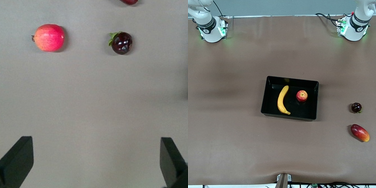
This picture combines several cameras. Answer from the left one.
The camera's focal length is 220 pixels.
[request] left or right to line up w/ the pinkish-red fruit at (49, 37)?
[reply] left
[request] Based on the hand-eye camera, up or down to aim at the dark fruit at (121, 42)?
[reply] up
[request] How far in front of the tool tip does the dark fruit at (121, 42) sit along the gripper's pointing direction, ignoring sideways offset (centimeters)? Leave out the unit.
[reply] 41.9
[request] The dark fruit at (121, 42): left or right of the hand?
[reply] right
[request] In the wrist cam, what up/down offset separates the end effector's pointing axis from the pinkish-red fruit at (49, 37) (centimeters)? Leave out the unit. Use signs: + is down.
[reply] -10.2
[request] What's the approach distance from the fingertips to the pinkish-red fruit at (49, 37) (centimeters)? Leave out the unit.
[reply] 40.9
